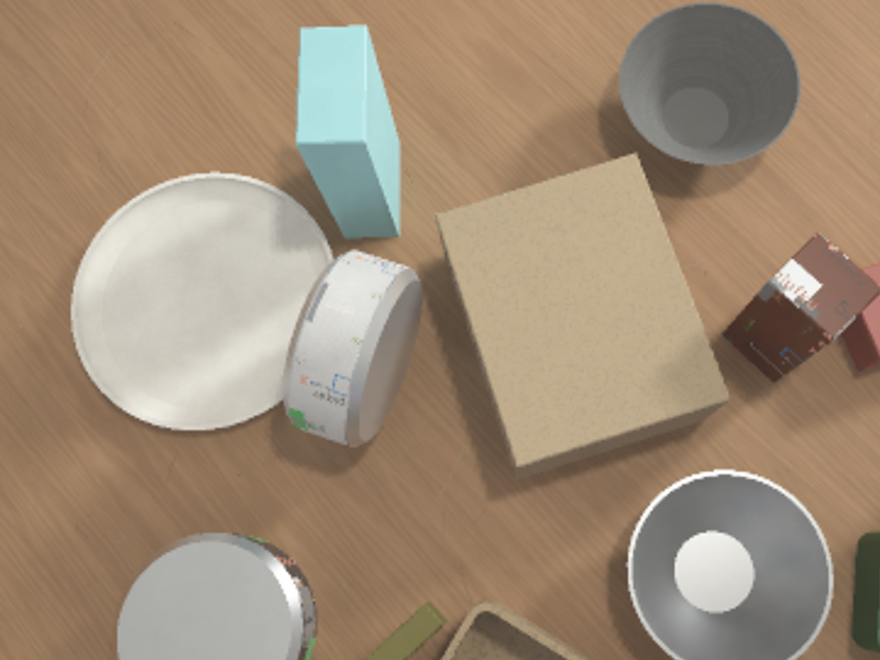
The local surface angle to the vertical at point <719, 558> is 90°.
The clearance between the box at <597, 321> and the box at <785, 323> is 0.023 m.
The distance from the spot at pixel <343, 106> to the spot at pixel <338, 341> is 0.096 m.
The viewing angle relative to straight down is 17°.
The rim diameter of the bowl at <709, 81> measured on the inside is 0.086 m.
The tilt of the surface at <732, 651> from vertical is 38°.
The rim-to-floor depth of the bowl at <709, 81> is 0.033 m.
